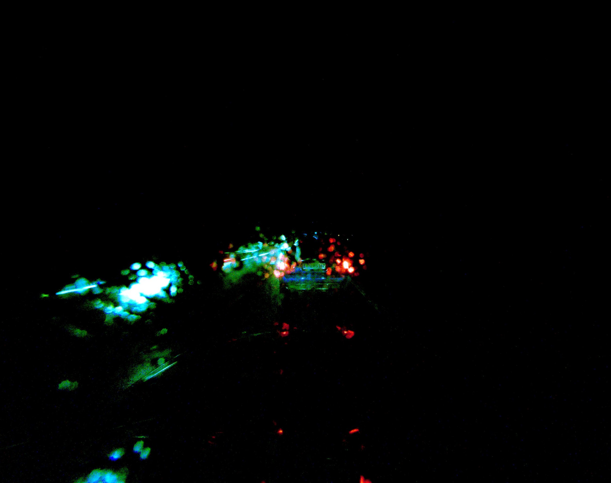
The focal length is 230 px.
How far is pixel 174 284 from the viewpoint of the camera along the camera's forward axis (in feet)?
17.4

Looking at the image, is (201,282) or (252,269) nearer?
(201,282)

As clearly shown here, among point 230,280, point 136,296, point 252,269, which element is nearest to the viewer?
point 136,296

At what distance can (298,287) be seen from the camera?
5.43 metres

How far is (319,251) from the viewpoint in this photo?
5.42 meters

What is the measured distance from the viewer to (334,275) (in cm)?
538

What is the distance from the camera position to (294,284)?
5.36 metres

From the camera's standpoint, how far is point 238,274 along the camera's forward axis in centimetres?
994

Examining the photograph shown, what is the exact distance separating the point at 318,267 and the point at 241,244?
45961 mm

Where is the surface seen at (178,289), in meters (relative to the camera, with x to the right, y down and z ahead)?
(-3.03, 1.11, 5.26)

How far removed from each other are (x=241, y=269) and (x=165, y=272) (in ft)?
17.4

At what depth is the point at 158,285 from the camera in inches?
199

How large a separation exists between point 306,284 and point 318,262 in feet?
1.92

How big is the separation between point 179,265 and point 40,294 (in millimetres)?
3542

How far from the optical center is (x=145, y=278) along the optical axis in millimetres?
5074

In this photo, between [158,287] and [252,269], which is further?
[252,269]

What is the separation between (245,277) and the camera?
9.57 meters

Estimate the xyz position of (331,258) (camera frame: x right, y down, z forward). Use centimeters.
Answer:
(51, 43, 542)

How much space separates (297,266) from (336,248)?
3.37ft

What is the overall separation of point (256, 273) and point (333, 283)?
605 cm

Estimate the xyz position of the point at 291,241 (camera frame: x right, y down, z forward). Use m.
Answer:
(-0.44, 0.04, 5.53)

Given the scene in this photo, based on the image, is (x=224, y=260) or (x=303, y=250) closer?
(x=303, y=250)

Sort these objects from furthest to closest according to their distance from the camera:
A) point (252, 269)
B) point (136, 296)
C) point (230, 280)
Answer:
point (252, 269)
point (230, 280)
point (136, 296)
